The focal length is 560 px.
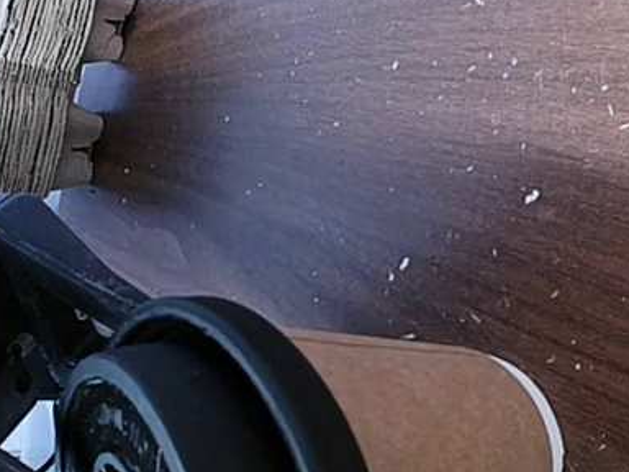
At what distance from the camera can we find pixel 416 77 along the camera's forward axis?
185mm

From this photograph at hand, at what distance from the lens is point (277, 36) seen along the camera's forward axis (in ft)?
0.83

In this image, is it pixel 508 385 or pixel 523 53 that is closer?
pixel 508 385

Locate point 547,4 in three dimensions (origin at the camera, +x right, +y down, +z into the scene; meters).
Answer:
(0.070, -0.070, 0.147)

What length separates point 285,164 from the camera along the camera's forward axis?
0.24 m

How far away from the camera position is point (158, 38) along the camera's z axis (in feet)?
1.24

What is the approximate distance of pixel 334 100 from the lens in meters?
0.22

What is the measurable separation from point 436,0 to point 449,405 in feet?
0.46

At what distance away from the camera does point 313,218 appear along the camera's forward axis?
22.0 centimetres

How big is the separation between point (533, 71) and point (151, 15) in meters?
0.33

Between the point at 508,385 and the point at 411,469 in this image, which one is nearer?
the point at 411,469

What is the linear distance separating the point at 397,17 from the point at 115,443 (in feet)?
0.56

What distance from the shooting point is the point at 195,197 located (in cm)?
29.9

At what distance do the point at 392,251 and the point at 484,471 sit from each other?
0.316 feet

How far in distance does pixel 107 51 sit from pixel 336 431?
43.1 centimetres

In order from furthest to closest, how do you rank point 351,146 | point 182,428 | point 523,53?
point 351,146, point 523,53, point 182,428

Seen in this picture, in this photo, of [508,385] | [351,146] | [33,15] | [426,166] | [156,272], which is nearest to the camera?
[508,385]

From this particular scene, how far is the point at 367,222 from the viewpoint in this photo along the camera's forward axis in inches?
7.76

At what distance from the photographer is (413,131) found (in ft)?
0.60

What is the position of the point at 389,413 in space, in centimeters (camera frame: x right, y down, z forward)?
(1.3, 3.0, 9.1)

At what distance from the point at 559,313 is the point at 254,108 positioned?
0.578 ft

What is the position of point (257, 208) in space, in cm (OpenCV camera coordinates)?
(-2.6, -1.2, 25.1)

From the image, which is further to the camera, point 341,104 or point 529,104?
point 341,104
